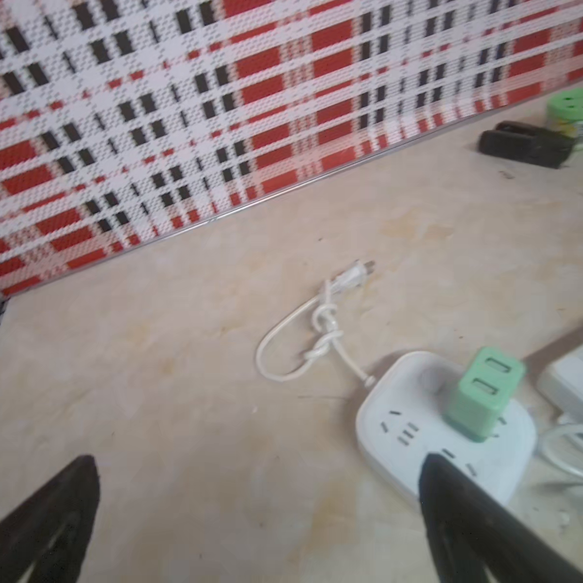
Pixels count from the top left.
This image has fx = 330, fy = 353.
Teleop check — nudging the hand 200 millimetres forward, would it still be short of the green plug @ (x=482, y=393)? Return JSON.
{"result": false}

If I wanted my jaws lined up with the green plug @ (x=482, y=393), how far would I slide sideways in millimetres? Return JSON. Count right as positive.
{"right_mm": 138}

